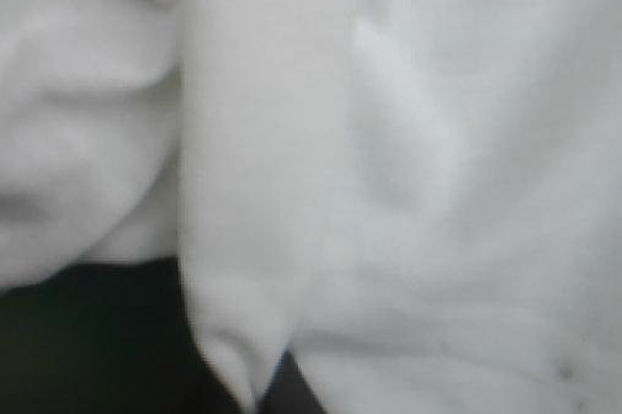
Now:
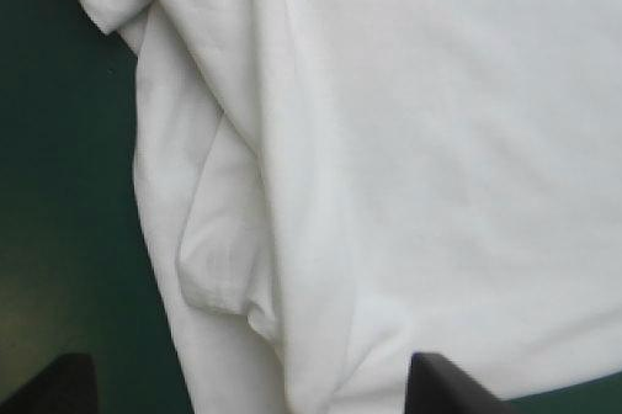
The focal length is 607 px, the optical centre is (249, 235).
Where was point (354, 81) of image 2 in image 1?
out of view
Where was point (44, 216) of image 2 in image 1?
out of view
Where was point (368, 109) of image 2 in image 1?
out of view
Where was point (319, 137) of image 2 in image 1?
out of view
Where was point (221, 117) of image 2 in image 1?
out of view
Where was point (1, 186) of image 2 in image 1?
out of view
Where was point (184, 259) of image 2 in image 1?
out of view
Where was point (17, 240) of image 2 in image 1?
out of view
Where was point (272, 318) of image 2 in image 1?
out of view
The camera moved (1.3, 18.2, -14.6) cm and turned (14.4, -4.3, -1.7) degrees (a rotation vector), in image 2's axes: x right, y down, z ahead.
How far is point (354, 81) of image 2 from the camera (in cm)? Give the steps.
Same point in image 1: out of view, so can't triangulate
Estimated depth ≈ 26.2 cm
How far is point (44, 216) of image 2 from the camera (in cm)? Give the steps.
Same point in image 1: out of view, so can't triangulate
Estimated depth ≈ 26.9 cm
